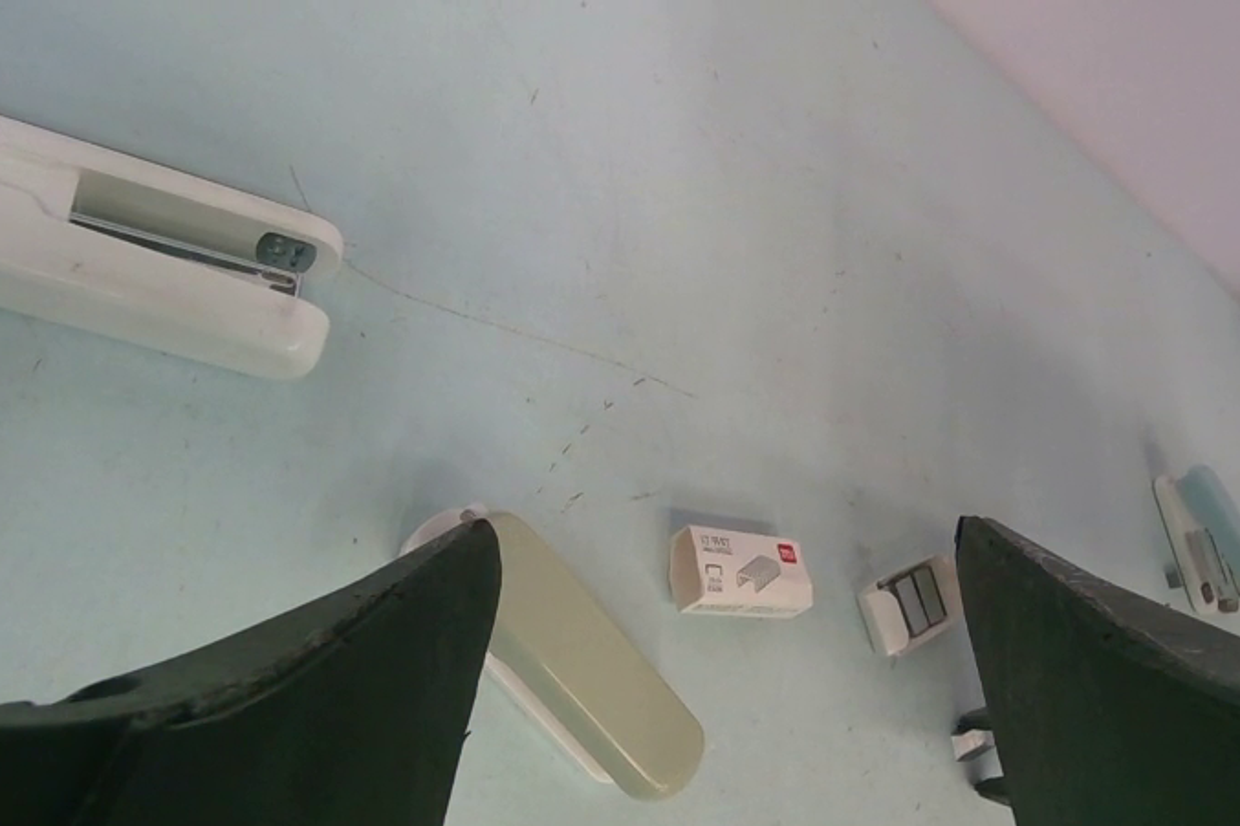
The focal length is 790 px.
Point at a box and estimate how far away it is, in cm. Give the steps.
Location: (739, 572)
Endpoints: (739, 613), (744, 533)
Apparent size = sqrt((744 - 739)**2 + (613 - 533)**2) = 80 px
True size ~ 3.2 cm
Distance from the camera = focal length * true size / apparent size = 790 * 3.2 / 80 = 31.6 cm
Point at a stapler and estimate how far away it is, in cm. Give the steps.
Location: (118, 248)
Endpoints: (105, 334), (157, 165)
Apparent size = sqrt((157 - 105)**2 + (334 - 165)**2) = 177 px
True size ~ 4.6 cm
Distance from the camera = focal length * true size / apparent size = 790 * 4.6 / 177 = 20.5 cm
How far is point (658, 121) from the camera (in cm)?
36.7
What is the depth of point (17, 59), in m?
0.22
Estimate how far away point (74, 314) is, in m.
0.20
